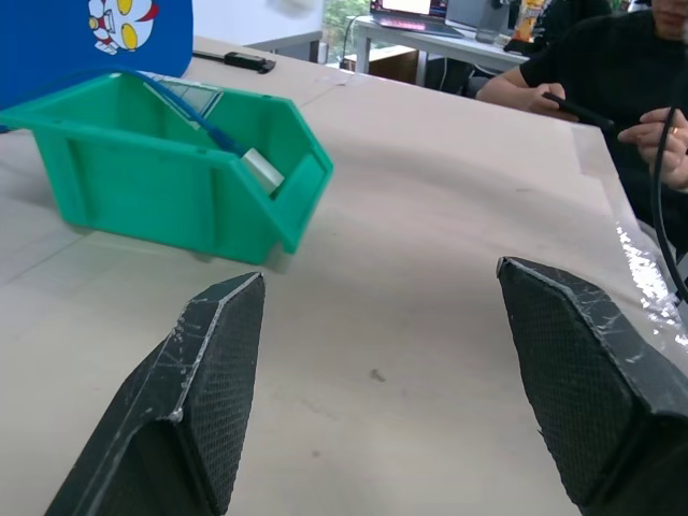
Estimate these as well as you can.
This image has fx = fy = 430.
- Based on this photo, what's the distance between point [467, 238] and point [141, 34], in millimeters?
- ~418 millimeters.
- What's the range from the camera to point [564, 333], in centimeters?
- ~7.3 centimeters.
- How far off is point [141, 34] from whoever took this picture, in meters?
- ~0.463 meters.
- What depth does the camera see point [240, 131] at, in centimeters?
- ~32.0 centimeters.
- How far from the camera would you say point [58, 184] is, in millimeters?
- ~263 millimeters.
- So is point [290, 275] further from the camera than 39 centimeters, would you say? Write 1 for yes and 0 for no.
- 0
